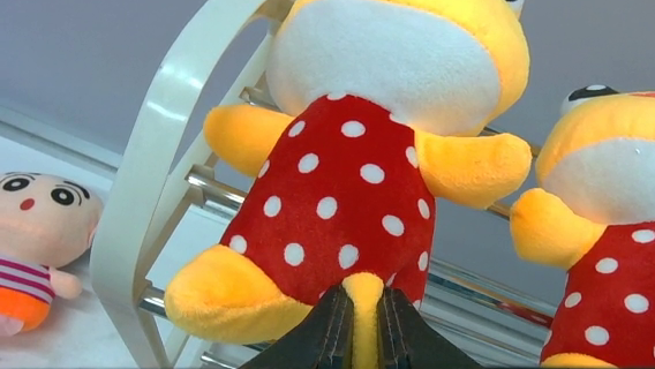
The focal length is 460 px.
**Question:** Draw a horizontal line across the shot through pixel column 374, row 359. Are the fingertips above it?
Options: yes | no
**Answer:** yes

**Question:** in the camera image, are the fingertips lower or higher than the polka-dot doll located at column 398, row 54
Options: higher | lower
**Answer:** lower

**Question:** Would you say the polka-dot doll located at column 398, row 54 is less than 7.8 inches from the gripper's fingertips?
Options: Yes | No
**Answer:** Yes

